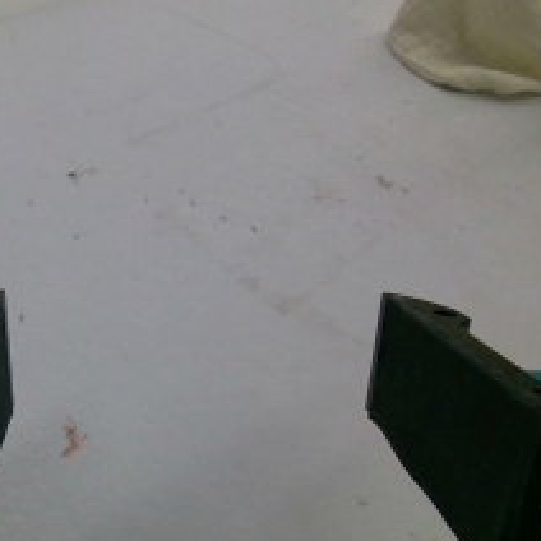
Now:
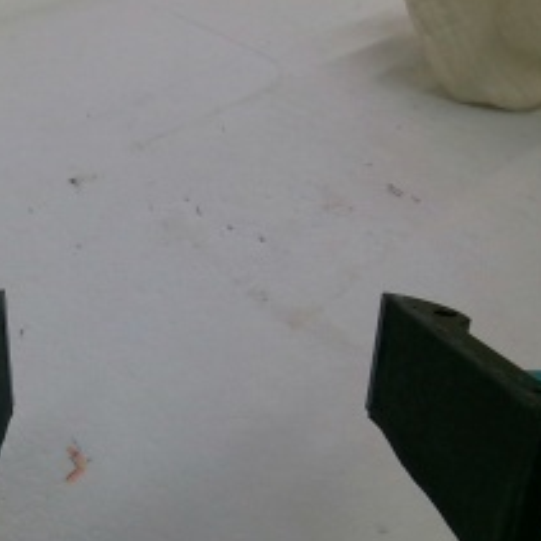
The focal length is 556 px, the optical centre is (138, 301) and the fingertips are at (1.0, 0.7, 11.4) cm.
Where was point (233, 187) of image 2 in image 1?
[227, 180]
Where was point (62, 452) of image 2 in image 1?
[58, 430]
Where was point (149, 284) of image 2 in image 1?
[144, 272]
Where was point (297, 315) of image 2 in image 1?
[286, 301]
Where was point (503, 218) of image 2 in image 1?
[491, 209]
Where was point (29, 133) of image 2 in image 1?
[29, 129]
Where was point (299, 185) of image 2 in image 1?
[291, 177]
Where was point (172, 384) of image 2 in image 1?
[165, 366]
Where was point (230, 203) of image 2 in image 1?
[224, 195]
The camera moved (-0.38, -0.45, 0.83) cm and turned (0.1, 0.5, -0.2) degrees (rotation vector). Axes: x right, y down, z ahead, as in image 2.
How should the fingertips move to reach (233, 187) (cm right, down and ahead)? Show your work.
Match in image 1: (227, 180)
Lens distortion: small
Without the rotation = (227, 180) rotated by (-0.1, -0.5, 0.2) degrees = (222, 181)
Parallax in x = 222 - 233 = -11 px
Pixels from centre = 222 - 138 = 84 px
Depth = (focal length * move right - pixels from centre * move ahead) / parallax = (556 * (-0.38) - 84 * 0.83) / (-11) = (-211.28 - 69.72) / (-11) = -281 / (-11) = 25.5 cm
Right of the camera = (x - centre x) * depth / focal length = (233 - 138) * 25.5 / 556 = 4.4 cm
Down from the camera = (y - centre y) * depth / focal length = (187 - 301) * 25.5 / 556 = -5.2 cm
Offset = (right, down, depth) - fingertips = (4.4, -5.2, 25.5) - (1.0, 0.7, 11.4) = (3.4, -5.9, 14.1) cm
If I closed now, would that point be between the fingertips? no
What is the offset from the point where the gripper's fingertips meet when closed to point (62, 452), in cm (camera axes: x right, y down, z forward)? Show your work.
Match in image 1: (58, 430)
Lens distortion: small
Without the rotation = (58, 430) rotated by (-0.1, -0.5, 0.2) degrees = (53, 431)
Parallax in y = 431 - 452 = -21 px
Pixels from centre = 431 - 301 = 130 px
Depth = (focal length * move down - pixels from centre * move ahead) / parallax = (556 * (-0.45) - 130 * 0.83) / (-21) = (-250.2 - 107.9) / (-21) = -358.1 / (-21) = 17.1 cm
Right of the camera = (x - centre x) * depth / focal length = (62 - 138) * 17.1 / 556 = -2.3 cm
Down from the camera = (y - centre y) * depth / focal length = (452 - 301) * 17.1 / 556 = 4.6 cm
Offset = (right, down, depth) - fingertips = (-2.3, 4.6, 17.1) - (1.0, 0.7, 11.4) = (-3.3, 3.9, 5.7) cm
If I closed now, would that point be between the fingertips? no
